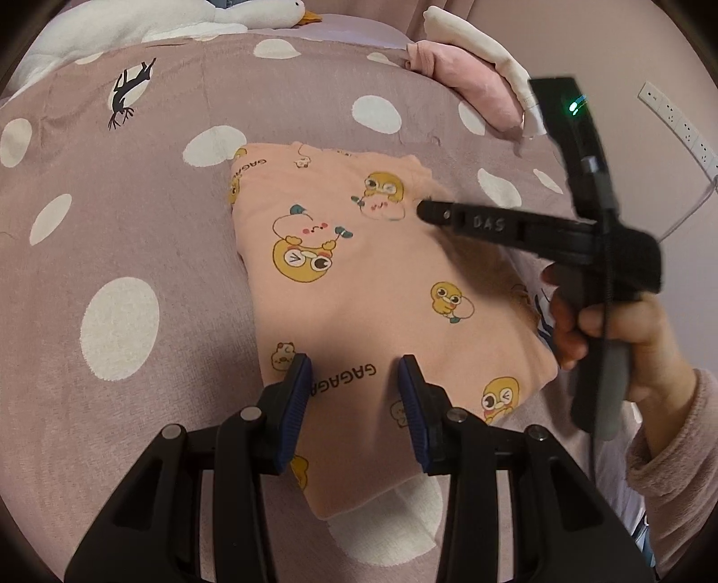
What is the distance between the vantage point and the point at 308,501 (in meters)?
0.095

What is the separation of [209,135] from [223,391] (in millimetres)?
251

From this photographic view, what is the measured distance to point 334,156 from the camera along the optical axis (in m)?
0.201

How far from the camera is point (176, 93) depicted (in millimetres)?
199

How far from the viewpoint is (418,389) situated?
9.4 centimetres

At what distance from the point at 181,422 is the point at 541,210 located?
0.426 meters

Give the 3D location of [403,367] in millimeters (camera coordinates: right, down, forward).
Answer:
(19, 32, 115)

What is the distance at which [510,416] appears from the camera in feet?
0.480

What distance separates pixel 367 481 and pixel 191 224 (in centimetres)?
19.7

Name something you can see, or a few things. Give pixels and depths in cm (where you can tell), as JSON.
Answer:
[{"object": "dotted mauve bedspread", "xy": [134, 189], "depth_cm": 17.3}, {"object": "socket strip", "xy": [682, 130]}, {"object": "small peach garment", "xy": [368, 287], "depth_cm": 15.0}, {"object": "white plush goose", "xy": [179, 17]}]

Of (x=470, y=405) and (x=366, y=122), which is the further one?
(x=366, y=122)

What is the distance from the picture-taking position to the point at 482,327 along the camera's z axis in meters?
0.158

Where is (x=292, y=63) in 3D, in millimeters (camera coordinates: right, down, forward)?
(-86, -296, 253)

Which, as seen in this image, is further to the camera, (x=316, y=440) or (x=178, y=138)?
(x=178, y=138)

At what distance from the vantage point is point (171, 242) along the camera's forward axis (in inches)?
6.33

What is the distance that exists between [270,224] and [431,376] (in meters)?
0.124

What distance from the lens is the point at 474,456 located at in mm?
59
